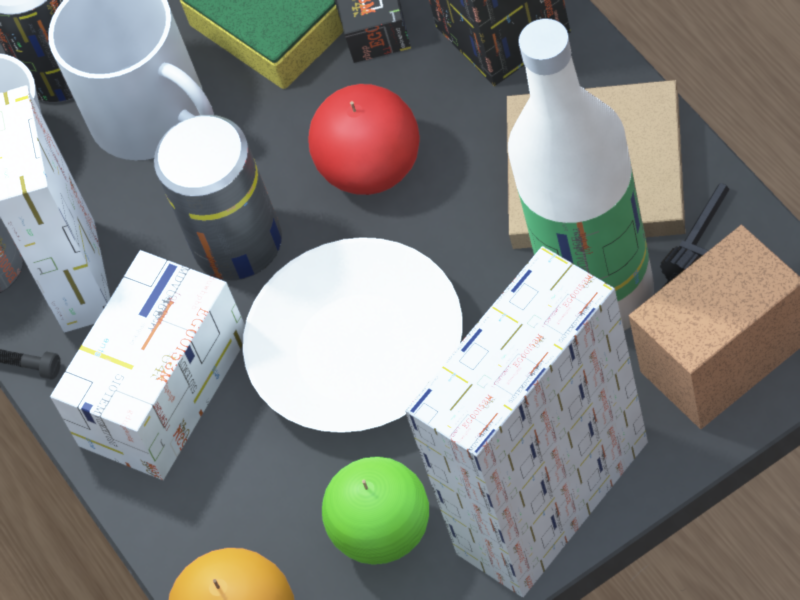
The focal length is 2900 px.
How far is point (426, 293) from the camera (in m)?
2.028
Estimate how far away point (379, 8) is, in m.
2.132
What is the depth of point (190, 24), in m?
2.198
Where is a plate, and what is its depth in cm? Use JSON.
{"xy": [350, 333], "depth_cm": 203.4}
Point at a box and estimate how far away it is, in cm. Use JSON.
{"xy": [150, 364], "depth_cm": 196.7}
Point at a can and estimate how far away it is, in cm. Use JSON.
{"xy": [218, 197], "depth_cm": 198.4}
